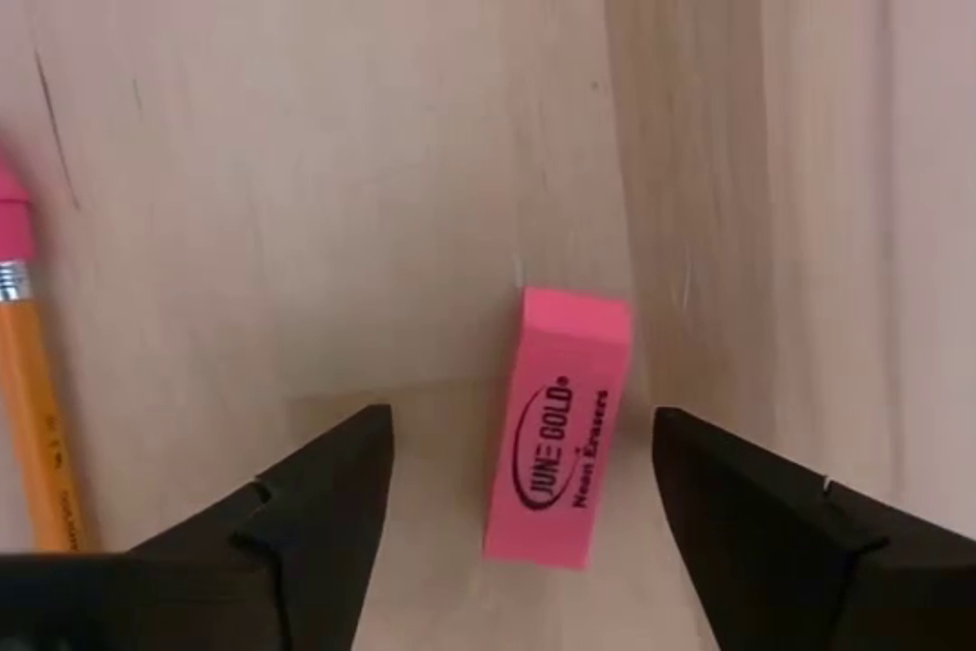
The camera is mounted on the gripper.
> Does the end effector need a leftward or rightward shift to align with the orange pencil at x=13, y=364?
left
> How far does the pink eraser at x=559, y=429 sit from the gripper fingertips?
0.5 in
